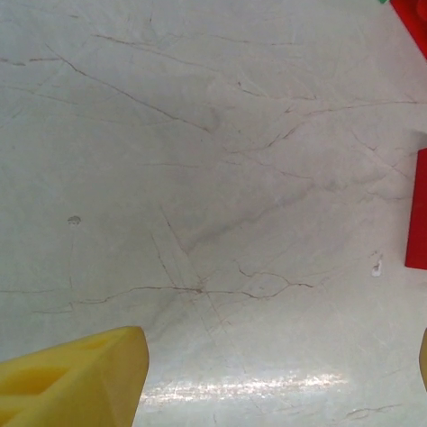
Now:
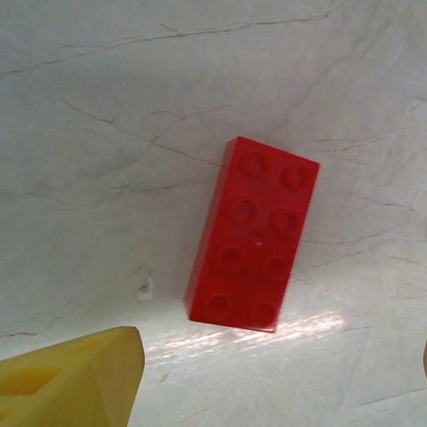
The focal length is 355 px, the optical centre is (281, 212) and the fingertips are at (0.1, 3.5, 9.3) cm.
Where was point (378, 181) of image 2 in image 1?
out of view
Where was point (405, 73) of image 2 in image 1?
out of view
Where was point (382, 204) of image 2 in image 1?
out of view
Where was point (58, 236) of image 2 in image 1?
[335, 220]
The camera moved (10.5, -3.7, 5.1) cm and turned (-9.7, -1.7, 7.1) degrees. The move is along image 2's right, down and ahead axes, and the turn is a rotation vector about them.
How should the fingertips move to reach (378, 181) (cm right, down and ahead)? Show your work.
Same point in image 1: out of view, so can't triangulate
Estimated depth: about 15.8 cm
Right of the camera = (x - centre x) * depth / focal length = (378 - 281) * 15.8 / 355 = 4.3 cm
Down from the camera = (y - centre y) * depth / focal length = (181 - 212) * 15.8 / 355 = -1.4 cm
From the fingertips = (right, down, depth) - fingertips = (4.3, -1.4, 15.8) - (0.1, 3.5, 9.3) = (4.2, -4.9, 6.5) cm
Between the fingers? no
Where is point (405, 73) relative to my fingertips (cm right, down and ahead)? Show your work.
Same point in image 1: out of view, so can't triangulate
Estimated depth: about 15.9 cm
Right of the camera = (x - centre x) * depth / focal length = (405 - 281) * 15.9 / 355 = 5.6 cm
Down from the camera = (y - centre y) * depth / focal length = (73 - 212) * 15.9 / 355 = -6.2 cm
From the fingertips = (right, down, depth) - fingertips = (5.6, -6.2, 15.9) - (0.1, 3.5, 9.3) = (5.5, -9.7, 6.6) cm
Between the fingers? no
